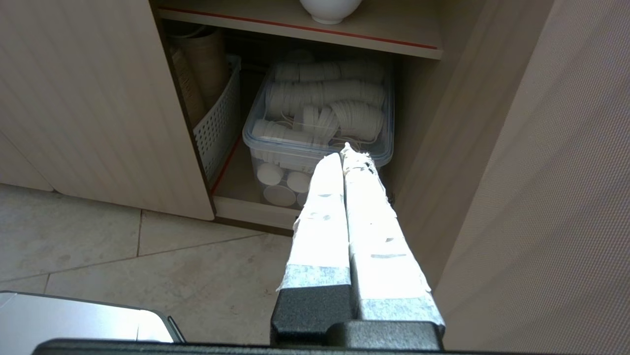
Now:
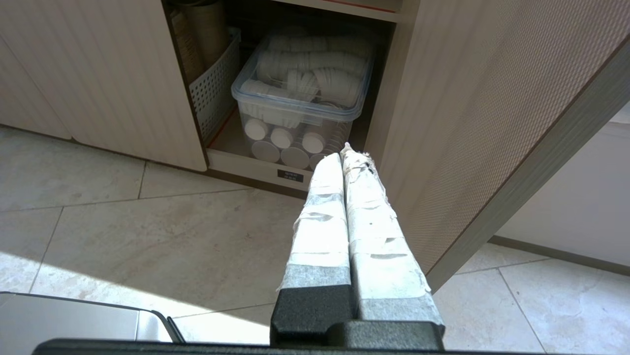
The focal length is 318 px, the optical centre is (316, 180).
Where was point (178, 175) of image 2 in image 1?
[180, 224]
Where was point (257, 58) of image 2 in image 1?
[266, 92]
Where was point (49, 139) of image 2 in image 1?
[26, 189]
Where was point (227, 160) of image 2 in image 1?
[236, 207]
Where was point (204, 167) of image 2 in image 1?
[211, 216]
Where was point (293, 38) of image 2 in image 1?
[302, 65]
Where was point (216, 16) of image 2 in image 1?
[216, 47]
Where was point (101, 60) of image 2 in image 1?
[87, 112]
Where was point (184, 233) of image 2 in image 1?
[195, 295]
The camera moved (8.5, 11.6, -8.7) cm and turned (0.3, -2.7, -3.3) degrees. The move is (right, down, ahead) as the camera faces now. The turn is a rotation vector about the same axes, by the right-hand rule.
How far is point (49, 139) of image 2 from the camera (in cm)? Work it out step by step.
Match in image 1: (26, 189)
Lens distortion: small
With the camera's turn undone = (26, 189) rotated by (-0.3, 2.7, 3.3) degrees = (52, 175)
Parallax in y = 175 - 139 = 36 px
Pixels from centre = 175 - 180 = -5 px
Depth = (focal length * move down - pixels from centre * move ahead) / parallax = (318 * 11.6 - (-5) * (-8.7)) / 36 = (3688.8 - 43.5) / 36 = 3645.3 / 36 = 101.3 cm
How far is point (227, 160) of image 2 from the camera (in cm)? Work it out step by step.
Match in image 1: (236, 207)
Lens distortion: small
With the camera's turn undone = (236, 207) rotated by (-0.3, 2.7, 3.3) degrees = (250, 204)
Parallax in y = 204 - 160 = 44 px
Pixels from centre = 204 - 180 = 24 px
Depth = (focal length * move down - pixels from centre * move ahead) / parallax = (318 * 11.6 - 24 * (-8.7)) / 44 = (3688.8 - (-208.8)) / 44 = 3897.6 / 44 = 88.6 cm
